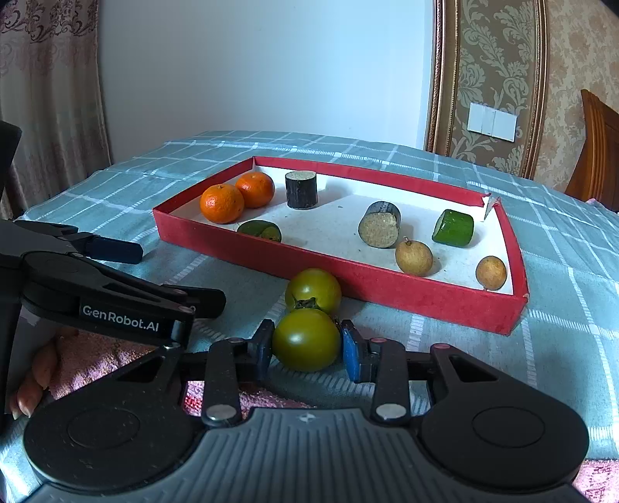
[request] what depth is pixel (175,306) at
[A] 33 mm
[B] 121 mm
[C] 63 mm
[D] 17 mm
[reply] B
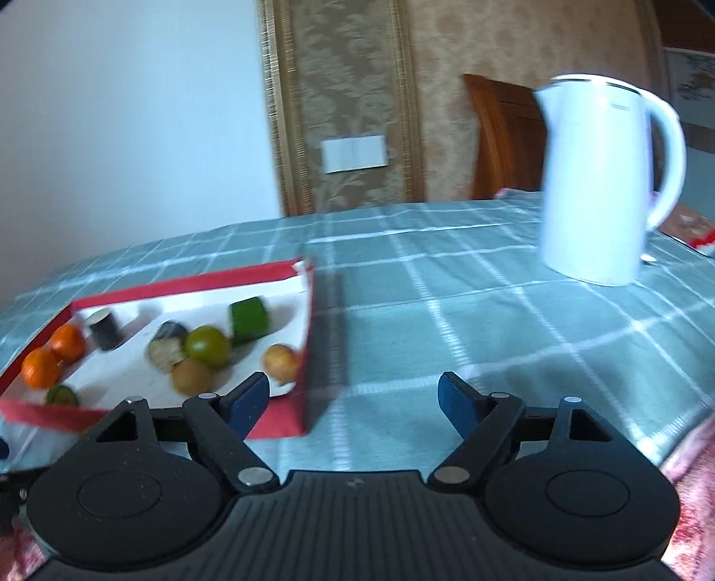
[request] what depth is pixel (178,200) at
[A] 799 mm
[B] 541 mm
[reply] A
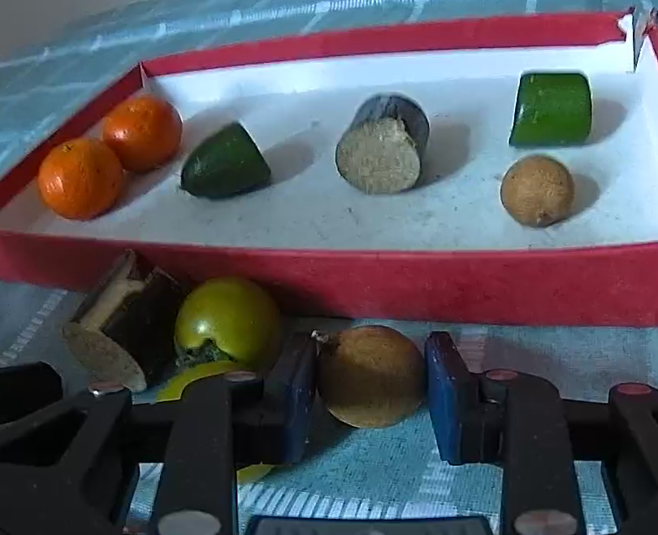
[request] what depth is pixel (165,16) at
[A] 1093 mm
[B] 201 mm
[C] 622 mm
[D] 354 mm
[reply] C
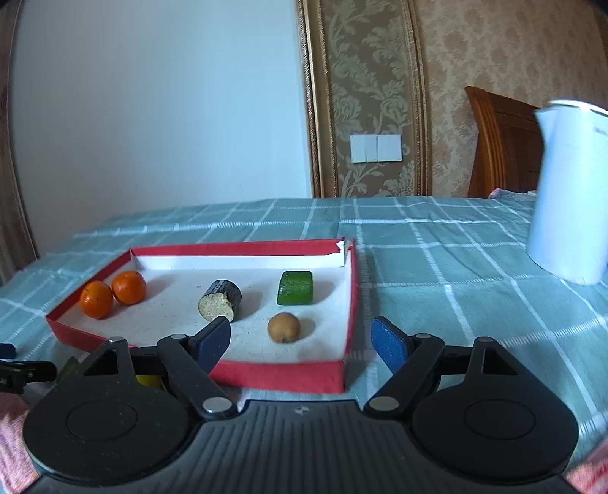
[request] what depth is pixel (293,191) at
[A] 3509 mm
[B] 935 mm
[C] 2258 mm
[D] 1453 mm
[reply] B
